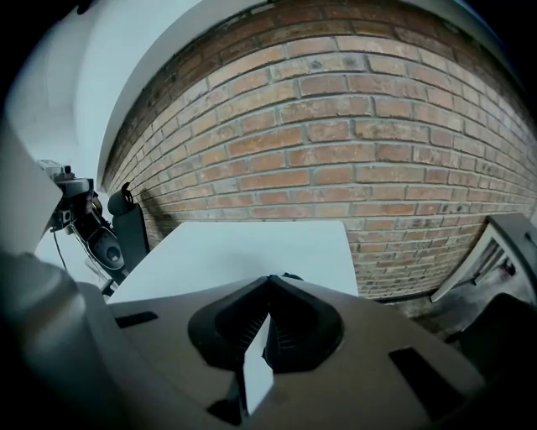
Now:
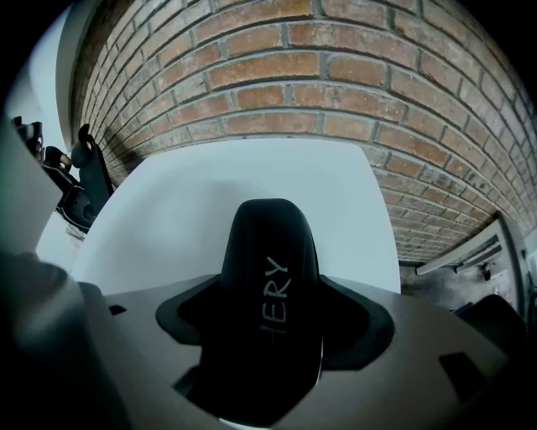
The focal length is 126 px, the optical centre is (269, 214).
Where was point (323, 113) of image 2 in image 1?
[314, 205]
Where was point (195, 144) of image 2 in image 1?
[227, 221]
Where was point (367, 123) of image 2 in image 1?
[344, 206]
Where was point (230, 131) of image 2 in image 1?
[254, 216]
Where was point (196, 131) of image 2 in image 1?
[229, 213]
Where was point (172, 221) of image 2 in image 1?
[224, 281]
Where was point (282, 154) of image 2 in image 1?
[290, 235]
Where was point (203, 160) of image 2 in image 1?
[237, 238]
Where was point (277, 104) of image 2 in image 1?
[284, 202]
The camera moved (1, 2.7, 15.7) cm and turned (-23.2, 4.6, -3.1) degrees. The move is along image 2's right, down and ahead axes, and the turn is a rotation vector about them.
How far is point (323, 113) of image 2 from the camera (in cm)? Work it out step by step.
In image 1: (314, 205)
Lens distortion: too large to triangulate
Estimated depth: about 20.7 cm
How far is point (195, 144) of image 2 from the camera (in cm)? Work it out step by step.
In image 1: (227, 221)
Lens distortion: too large to triangulate
Estimated depth: about 34.4 cm
